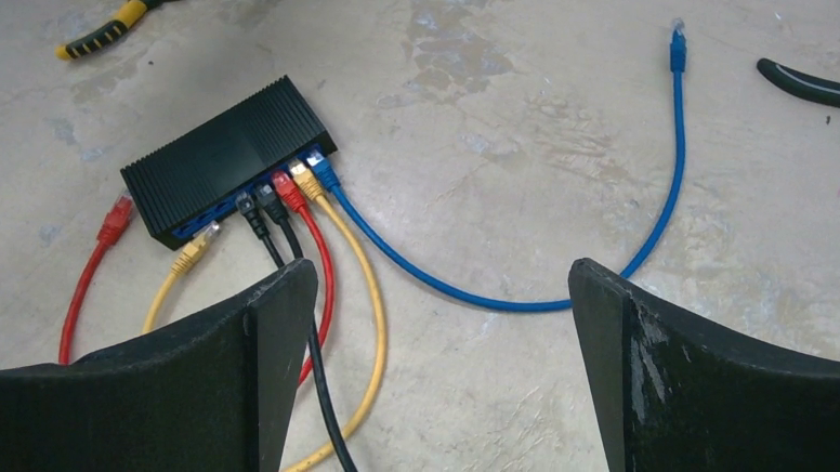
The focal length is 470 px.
(1) If a grasp were aimed at the exact centre of this view, on which side of the red plug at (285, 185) would the gripper close, left or right?
Solution: right
(2) On which side of the red plug, right or left as the camera sees it, should a brace go so it doesn't tip when the gripper pushes it sideways?
Solution: left
(3) If the camera had to face away from the black ribbed switch box at (185, 180), which way would it rotate, right or left?
Solution: right
(4) Does the right half of the photo contain less or more of the black ribbed switch box at (185, 180) than the left half?
Solution: less
